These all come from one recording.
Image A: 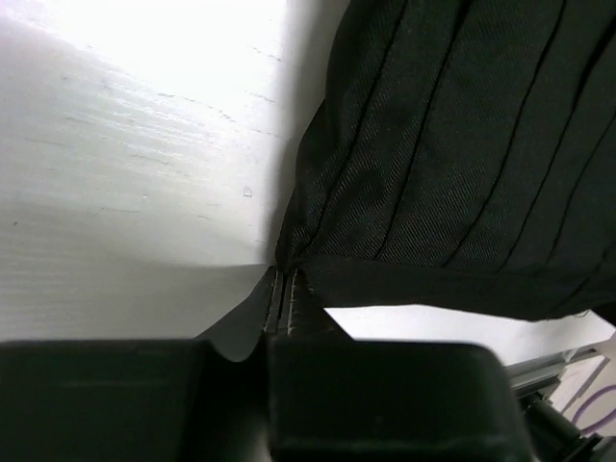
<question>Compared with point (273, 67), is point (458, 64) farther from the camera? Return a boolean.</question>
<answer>True</answer>
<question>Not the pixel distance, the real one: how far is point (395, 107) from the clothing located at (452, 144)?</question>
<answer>3.6 cm</answer>
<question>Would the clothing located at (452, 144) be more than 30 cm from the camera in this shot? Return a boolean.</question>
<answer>False</answer>
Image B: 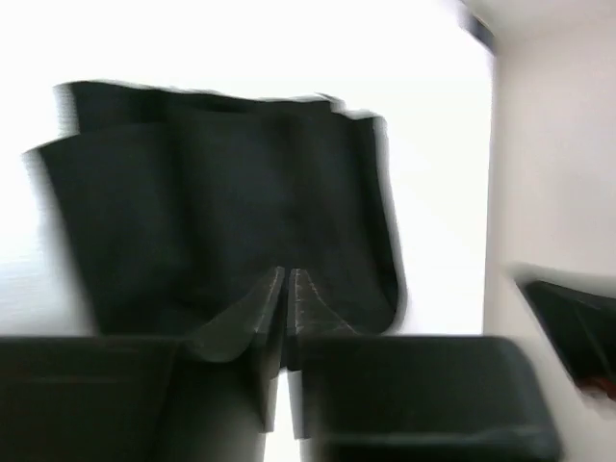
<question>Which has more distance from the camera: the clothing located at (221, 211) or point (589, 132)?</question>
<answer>Point (589, 132)</answer>
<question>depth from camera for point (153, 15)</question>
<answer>24.1 cm</answer>
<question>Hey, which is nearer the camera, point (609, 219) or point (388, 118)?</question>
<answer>Point (388, 118)</answer>
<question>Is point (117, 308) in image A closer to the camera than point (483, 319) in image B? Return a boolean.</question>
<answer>True</answer>
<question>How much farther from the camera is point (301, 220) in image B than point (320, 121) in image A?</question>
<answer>21.7 cm</answer>
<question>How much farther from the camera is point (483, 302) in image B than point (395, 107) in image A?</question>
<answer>57.9 cm</answer>
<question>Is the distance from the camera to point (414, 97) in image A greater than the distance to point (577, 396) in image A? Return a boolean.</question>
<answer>False</answer>
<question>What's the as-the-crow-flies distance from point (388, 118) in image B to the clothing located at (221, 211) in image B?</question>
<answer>25.3 cm</answer>
